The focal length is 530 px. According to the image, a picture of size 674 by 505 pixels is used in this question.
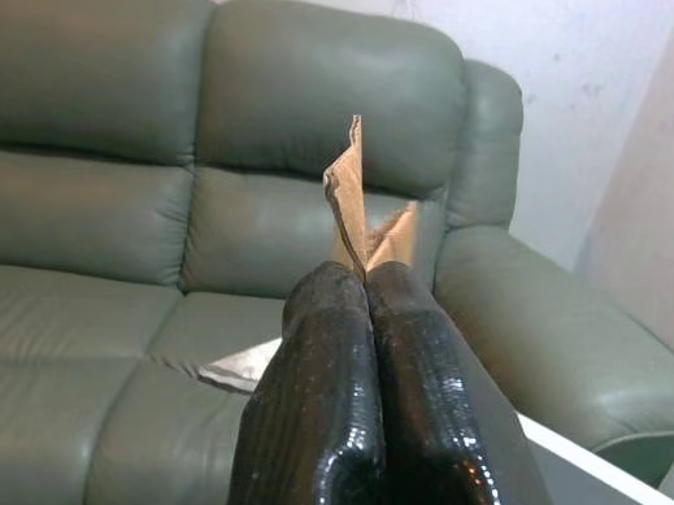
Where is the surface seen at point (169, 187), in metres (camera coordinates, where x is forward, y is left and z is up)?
(1.024, 0.332, 0.128)

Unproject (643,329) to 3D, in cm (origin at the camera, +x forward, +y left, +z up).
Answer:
(83.9, -48.6, -12.2)

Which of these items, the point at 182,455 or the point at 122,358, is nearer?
the point at 182,455

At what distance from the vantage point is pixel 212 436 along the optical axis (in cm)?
67.9

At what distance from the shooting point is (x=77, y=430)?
65.5 cm

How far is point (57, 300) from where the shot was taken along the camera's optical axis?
889 mm

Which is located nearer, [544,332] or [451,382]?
[451,382]

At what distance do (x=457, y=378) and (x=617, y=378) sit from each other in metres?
0.767

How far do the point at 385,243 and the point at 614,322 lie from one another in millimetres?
861

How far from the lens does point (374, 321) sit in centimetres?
7.6

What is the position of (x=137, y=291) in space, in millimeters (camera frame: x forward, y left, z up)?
(966, 375, -73)

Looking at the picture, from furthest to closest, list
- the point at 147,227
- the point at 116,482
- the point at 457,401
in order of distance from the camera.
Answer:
the point at 147,227
the point at 116,482
the point at 457,401

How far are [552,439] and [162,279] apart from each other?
773 millimetres

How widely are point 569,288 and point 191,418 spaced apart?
2.133ft

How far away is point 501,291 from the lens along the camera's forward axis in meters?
0.911

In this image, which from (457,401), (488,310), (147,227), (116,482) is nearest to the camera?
(457,401)

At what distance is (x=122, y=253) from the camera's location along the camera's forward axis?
3.241 ft

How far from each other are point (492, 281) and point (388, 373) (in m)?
0.914

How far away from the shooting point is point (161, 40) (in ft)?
3.180

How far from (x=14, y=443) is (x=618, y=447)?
74.9cm

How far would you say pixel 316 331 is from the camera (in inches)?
2.69

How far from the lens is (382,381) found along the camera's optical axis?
65 millimetres

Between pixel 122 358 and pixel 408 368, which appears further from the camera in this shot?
pixel 122 358
